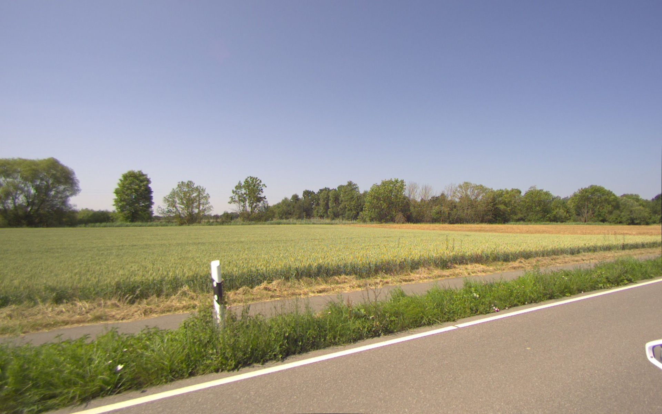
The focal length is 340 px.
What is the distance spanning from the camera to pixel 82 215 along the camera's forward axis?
78.9m

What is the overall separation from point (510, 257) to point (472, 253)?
2.42 m

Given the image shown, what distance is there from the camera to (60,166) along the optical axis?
249ft

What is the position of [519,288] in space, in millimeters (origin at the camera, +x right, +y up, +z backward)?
(3672, -1494, -6721)

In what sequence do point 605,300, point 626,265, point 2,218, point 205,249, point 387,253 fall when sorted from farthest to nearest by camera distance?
point 2,218
point 205,249
point 387,253
point 626,265
point 605,300

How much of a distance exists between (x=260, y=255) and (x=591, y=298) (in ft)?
30.7

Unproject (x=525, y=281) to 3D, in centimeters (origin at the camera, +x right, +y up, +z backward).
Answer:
(399, -143, -706)

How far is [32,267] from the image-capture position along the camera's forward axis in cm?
961

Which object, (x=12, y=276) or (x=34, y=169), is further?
(x=34, y=169)

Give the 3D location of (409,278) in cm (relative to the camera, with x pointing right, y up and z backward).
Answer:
(225, -195, -1005)

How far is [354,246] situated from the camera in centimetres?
1567

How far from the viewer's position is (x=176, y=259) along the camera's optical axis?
35.3 ft

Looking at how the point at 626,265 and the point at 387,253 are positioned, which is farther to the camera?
the point at 387,253

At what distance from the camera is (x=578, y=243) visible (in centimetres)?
1813

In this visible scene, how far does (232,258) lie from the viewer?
10805mm

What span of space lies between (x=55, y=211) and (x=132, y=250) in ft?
261

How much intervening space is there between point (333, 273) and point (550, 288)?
18.0 ft

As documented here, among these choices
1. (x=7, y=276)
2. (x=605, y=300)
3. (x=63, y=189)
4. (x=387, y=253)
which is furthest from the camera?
(x=63, y=189)

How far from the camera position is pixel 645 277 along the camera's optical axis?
865cm

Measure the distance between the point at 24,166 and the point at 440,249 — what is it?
89.6m

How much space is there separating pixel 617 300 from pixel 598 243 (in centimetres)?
1616

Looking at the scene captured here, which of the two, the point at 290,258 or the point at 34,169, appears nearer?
the point at 290,258

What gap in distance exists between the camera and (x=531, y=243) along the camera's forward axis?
55.9 ft
